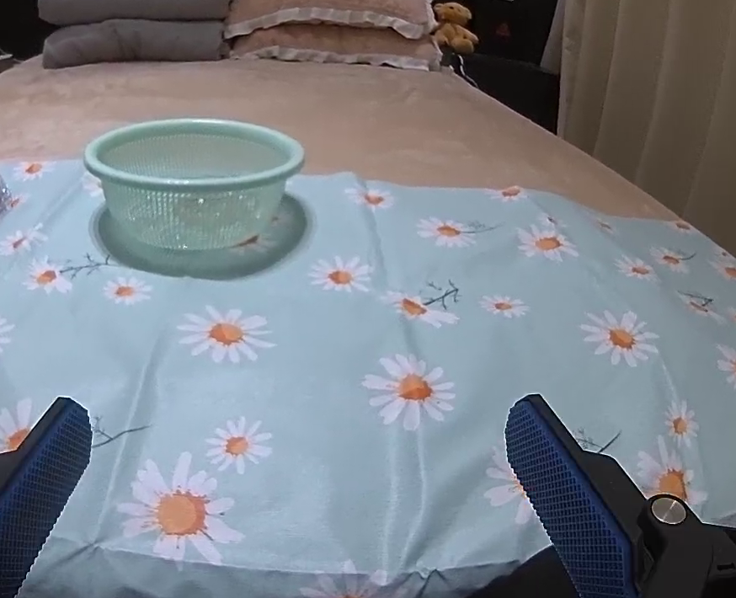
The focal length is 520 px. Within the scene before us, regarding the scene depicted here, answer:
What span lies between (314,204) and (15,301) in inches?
12.42

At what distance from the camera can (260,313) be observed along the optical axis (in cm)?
38.1

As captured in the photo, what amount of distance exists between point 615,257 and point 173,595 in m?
0.486

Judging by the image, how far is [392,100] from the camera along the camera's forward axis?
104.8cm

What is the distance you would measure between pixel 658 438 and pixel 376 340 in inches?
8.47

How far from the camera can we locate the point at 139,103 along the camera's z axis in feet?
2.844

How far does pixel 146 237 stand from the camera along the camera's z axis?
0.421 meters

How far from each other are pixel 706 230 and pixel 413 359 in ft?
3.759

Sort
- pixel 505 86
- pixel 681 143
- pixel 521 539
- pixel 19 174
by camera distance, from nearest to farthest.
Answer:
1. pixel 521 539
2. pixel 19 174
3. pixel 681 143
4. pixel 505 86

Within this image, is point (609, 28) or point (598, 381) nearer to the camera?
point (598, 381)

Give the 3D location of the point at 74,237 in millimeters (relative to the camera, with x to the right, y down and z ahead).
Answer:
(-272, -54, 425)

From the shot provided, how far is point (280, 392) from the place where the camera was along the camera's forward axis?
0.314 metres

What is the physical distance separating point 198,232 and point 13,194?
11.09 inches

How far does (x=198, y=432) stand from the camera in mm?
282

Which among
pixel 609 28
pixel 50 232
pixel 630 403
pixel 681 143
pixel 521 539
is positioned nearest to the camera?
pixel 521 539

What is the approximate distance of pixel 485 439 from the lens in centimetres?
30.2

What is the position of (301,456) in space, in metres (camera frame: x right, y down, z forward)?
(-0.035, 0.089, 0.281)

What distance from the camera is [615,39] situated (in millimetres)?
1437

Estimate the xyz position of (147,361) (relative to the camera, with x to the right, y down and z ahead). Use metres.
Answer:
(-0.141, 0.043, 0.313)

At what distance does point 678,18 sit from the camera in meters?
1.110

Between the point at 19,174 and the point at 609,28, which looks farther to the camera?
the point at 609,28

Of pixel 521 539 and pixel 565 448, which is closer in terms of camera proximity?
pixel 565 448

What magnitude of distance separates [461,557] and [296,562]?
0.086m
